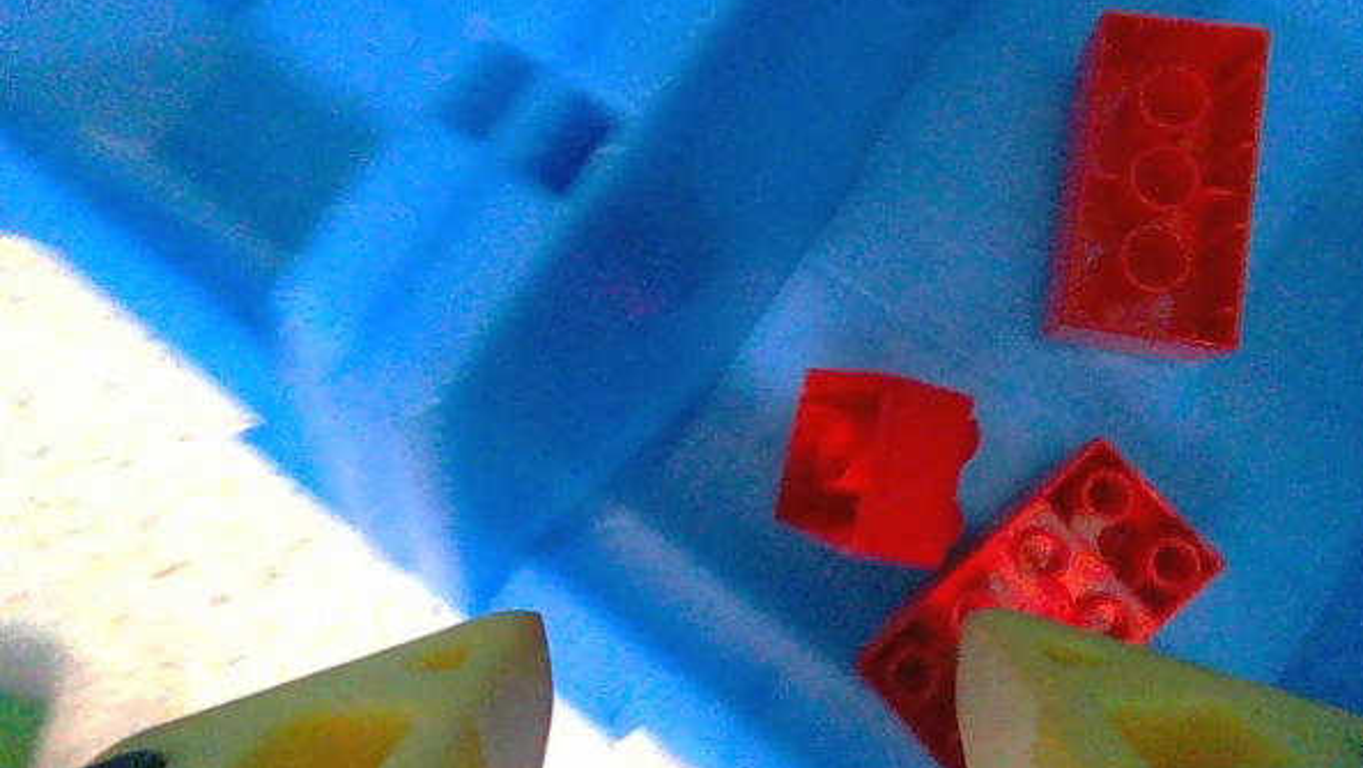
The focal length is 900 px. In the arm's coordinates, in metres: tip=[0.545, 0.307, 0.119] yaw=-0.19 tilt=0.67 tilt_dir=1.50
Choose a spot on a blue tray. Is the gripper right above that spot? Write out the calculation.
Blue tray: pixel (417, 359)
Where the gripper would land: (794, 580)
Error right in the image ≈ -0.032 m
Error up in the image ≈ 0.030 m
Image right, in the arm's axes = (cos(yaw), sin(yaw)) = (cos(-0.19), sin(-0.19)) = (0.982, -0.189)
Image up, in the arm's axes = (-sin(yaw), cos(yaw)) = (0.189, 0.982)
Move = error right · image right + error up · image up = -0.032 · (0.982, -0.189) + 0.030 · (0.189, 0.982) = (-0.026, 0.036) m
Target = tip + move = (0.545, 0.307) + (-0.026, 0.036) = (0.519, 0.343) m
Distance to move = √((-0.026)² + 0.036²) = 0.044 m
Lined up (within 0.02 m)? 0.044 ≥ 0.02, so no
